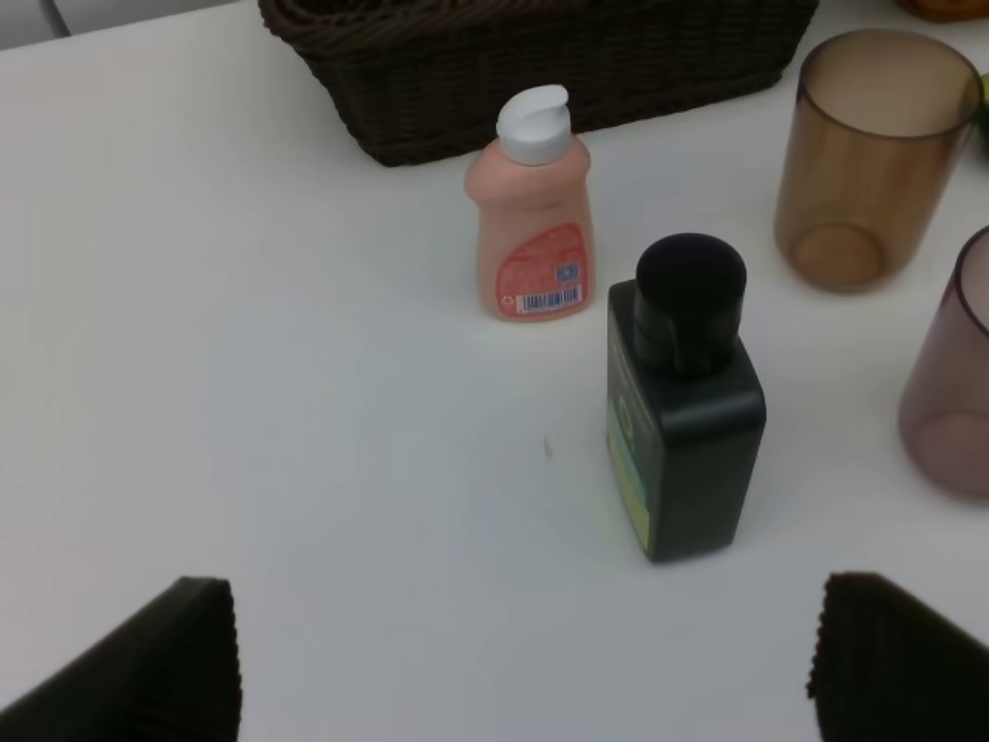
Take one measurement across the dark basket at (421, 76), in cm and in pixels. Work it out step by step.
Physical size ~ 25.0 cm
Opposite edges: (322, 82), (774, 82)
Apparent size = 774 - 322 = 452 px
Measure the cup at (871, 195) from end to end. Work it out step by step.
Physical size ~ 11.3 cm
Opposite edges: (855, 291), (900, 31)
Apparent size = sqrt((900 - 855)**2 + (291 - 31)**2) = 264 px
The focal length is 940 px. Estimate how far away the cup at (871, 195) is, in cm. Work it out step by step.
Distance from the camera = focal length * physical size / apparent size = 940 * 11.3 / 264 = 40.2 cm
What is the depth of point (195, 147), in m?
0.54
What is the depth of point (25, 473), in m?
0.42
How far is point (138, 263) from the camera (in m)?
0.49
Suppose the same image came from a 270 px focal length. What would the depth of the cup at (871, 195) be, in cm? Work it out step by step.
Distance from the camera = focal length * physical size / apparent size = 270 * 11.3 / 264 = 11.6 cm
